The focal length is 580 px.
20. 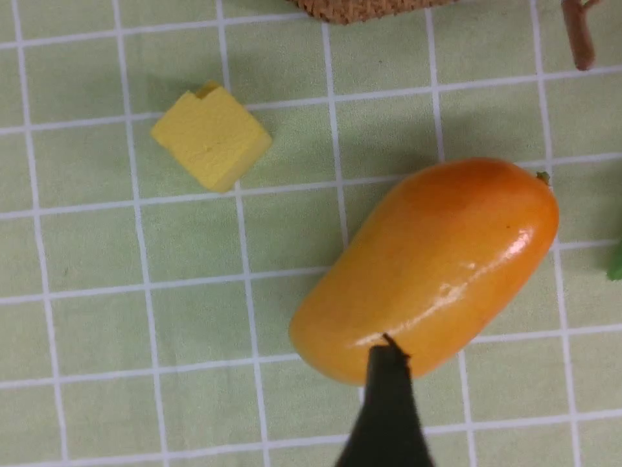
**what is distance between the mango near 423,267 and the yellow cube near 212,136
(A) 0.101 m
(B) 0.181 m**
(A)

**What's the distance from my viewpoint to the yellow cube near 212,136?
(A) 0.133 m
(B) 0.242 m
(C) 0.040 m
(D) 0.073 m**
(B)

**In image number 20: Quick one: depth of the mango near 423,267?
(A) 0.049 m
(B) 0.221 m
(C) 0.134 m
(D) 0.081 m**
(B)

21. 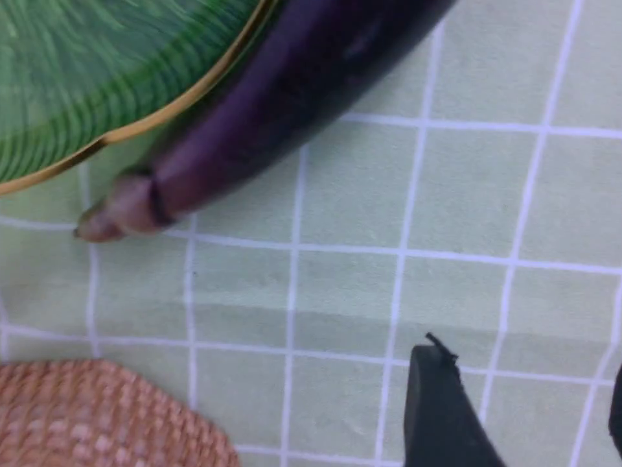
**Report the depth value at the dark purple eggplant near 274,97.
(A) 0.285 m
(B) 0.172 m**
(B)

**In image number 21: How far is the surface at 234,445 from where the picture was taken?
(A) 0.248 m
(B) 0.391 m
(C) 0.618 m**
(A)

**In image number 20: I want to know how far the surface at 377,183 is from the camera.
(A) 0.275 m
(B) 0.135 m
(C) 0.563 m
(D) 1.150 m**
(A)

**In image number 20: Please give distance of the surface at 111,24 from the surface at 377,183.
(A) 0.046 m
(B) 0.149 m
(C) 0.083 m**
(B)

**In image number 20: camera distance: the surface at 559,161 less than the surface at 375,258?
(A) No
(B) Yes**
(A)

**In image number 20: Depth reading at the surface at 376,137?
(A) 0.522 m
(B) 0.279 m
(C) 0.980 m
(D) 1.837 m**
(B)

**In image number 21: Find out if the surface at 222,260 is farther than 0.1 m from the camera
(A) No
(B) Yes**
(B)

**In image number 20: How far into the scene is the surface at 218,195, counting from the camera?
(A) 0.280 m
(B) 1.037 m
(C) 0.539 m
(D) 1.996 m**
(A)

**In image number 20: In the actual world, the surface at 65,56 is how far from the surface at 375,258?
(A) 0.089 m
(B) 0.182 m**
(B)

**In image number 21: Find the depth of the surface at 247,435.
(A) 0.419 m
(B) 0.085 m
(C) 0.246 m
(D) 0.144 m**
(C)

